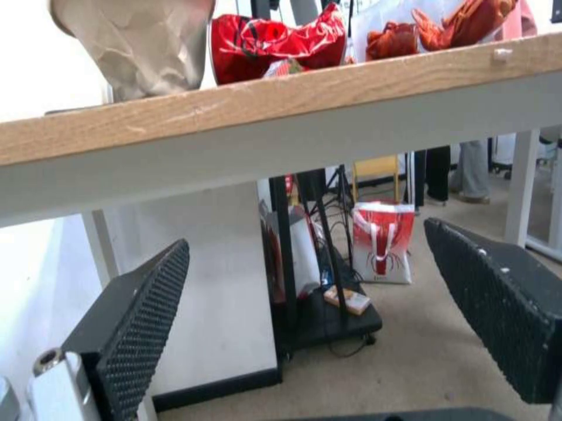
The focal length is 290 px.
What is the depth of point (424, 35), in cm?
25.6
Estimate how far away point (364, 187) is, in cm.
302.4
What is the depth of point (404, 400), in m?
0.903
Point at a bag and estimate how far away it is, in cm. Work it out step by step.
Location: (383, 225)
Endpoints: (353, 241), (408, 243)
Span in pixels = √((408 - 353)² + (243 - 241)²) = 55 px
True span ≈ 26.3 cm
Distance from the camera = focal length · true span / span in pixels = 290 · 26.3 / 55 = 138.7 cm
